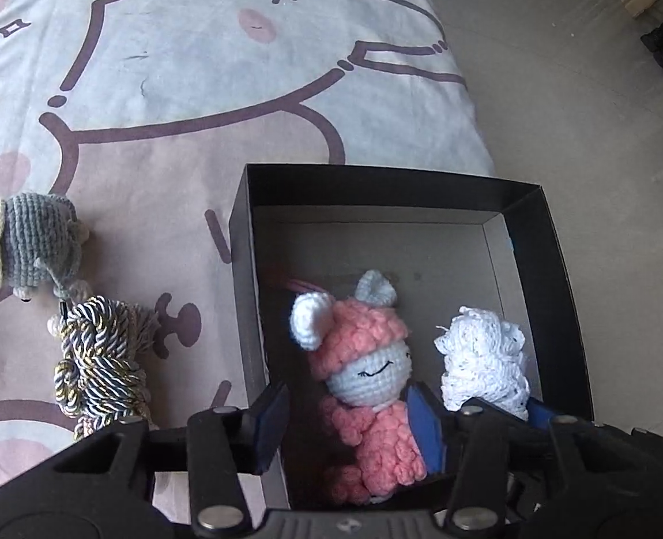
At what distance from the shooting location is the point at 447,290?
296 mm

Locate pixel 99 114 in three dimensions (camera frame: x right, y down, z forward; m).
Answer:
(-0.160, -0.108, 0.252)

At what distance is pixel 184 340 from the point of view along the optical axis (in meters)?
0.229

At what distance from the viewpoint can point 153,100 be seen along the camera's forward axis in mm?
268

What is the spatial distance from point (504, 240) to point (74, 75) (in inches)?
13.66

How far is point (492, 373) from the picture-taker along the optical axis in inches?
7.30

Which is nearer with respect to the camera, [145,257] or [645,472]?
[645,472]

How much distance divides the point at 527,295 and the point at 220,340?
21.0cm

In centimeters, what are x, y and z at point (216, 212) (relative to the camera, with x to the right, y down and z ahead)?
(-7.1, -3.5, 25.8)

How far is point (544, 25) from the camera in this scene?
0.881m

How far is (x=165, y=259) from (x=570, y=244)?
617 millimetres

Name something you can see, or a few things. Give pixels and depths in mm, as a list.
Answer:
- small grey knitted elephant [26,246]: 172 mm
- crochet doll [366,379]: 206 mm
- black box [551,240]: 260 mm

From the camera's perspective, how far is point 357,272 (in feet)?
0.901

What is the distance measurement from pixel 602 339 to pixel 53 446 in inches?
28.01

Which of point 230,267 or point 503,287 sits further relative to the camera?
point 503,287

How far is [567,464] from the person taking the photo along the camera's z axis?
6.8cm

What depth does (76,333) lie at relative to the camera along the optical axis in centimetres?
18.1

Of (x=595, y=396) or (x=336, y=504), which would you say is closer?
(x=336, y=504)
